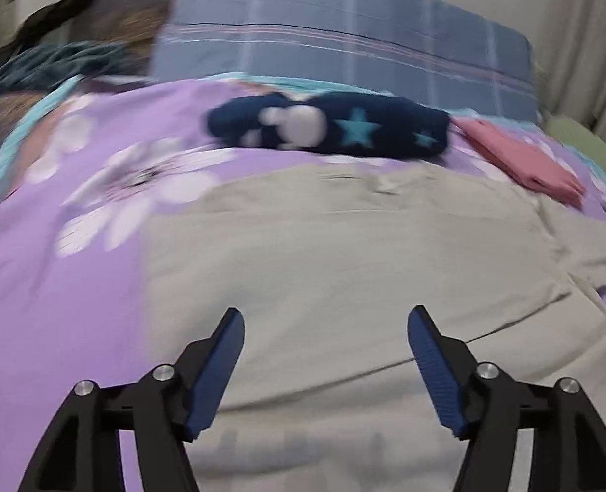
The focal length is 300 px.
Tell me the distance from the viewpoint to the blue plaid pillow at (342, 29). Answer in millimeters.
About 767 mm.
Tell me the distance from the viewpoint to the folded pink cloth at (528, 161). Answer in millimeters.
About 393 mm.
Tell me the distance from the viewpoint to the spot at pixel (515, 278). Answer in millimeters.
About 247 mm.
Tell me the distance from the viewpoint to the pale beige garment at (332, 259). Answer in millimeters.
About 238 mm.
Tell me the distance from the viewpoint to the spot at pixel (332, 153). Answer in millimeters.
About 415 mm.
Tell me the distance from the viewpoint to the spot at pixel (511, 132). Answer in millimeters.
About 640 mm.
